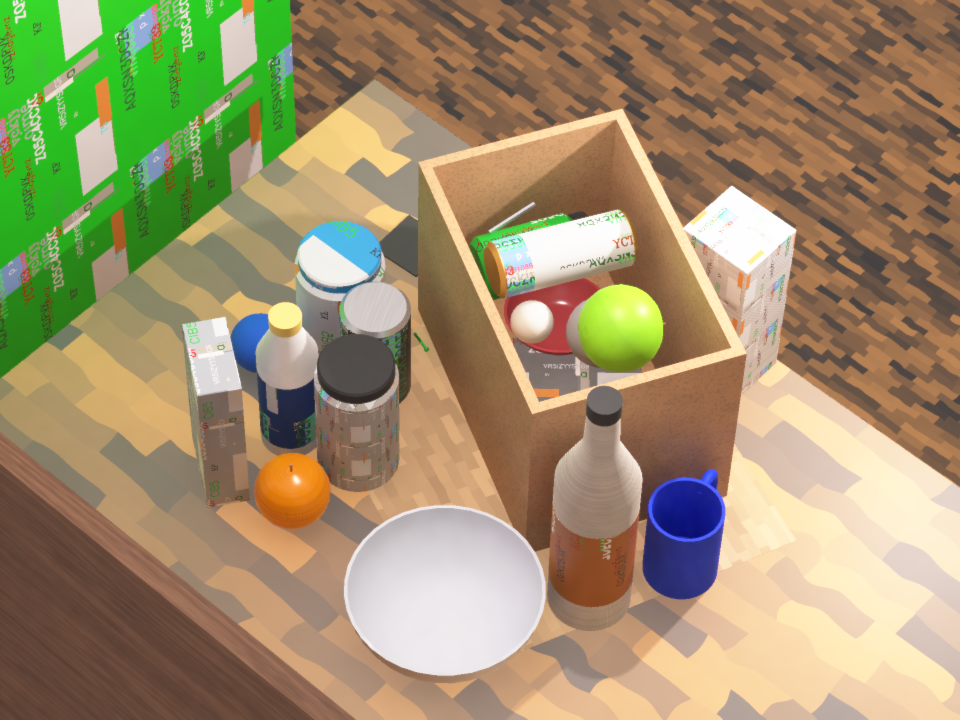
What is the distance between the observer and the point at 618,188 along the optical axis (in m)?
3.018

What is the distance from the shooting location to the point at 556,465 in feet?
9.308

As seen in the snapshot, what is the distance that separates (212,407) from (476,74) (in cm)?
166.8

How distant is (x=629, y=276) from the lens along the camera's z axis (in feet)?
10.047

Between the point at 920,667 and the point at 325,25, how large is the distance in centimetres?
187.6

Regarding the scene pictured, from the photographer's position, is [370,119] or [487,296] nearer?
[487,296]

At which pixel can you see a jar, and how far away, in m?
(357, 412), 2.867 m

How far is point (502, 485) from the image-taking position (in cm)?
295.0

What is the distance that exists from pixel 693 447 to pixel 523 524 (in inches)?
6.66

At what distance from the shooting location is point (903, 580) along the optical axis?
2.926 m

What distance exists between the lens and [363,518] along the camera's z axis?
2957 millimetres

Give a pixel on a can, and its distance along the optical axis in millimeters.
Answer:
[560, 253], 2904 millimeters

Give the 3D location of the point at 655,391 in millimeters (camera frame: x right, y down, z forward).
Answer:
(153, 27, 2799)

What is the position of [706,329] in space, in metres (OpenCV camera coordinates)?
(0.202, -0.027, 2.865)

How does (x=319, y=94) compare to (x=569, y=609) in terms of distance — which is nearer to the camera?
(x=569, y=609)

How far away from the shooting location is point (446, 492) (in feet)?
9.763

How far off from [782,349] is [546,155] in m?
1.244

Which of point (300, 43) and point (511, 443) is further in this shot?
point (300, 43)

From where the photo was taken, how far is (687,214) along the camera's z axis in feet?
14.070
